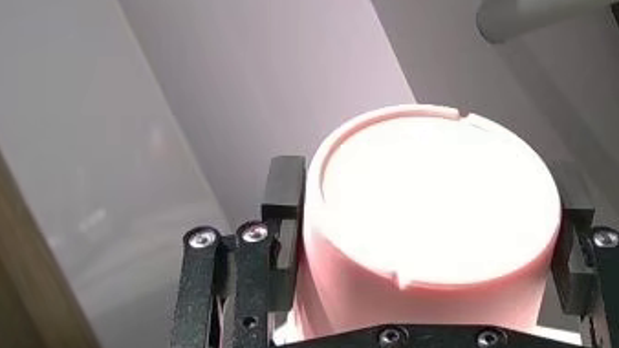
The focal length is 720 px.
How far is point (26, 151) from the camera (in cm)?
96.5
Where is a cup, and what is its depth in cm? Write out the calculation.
Pixel: (431, 196)
Endpoints: (303, 220), (561, 220)
Span in pixels = 561 − 303 = 258 px
Real span ≈ 5.4 cm
Distance = focal length × real span / span in pixels = 720 × 5.4 / 258 = 15.1 cm
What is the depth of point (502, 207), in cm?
15.1
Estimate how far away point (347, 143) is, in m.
0.163
